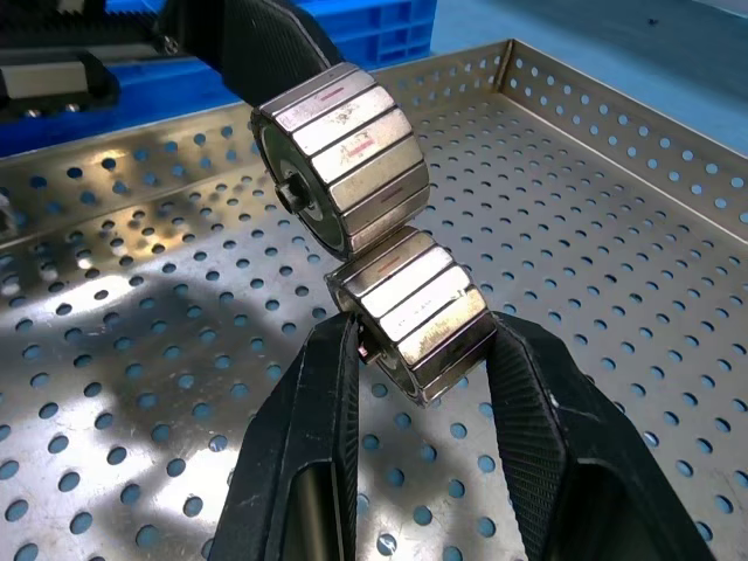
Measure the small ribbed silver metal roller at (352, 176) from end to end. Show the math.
True size ≈ 3.5 cm
Edges: (303, 83), (384, 236)
Size in the image = √((384 - 303)² + (236 - 83)²) = 173 px
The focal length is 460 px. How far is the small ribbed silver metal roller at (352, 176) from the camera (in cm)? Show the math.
Depth = focal length · true size / size in the image = 460 · 3.5 / 173 = 9.3 cm
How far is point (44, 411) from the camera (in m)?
0.162
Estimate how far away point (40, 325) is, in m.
0.182
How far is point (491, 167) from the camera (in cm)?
27.5
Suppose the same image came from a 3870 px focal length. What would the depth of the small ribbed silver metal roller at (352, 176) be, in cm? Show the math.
Depth = focal length · true size / size in the image = 3870 · 3.5 / 173 = 78.3 cm
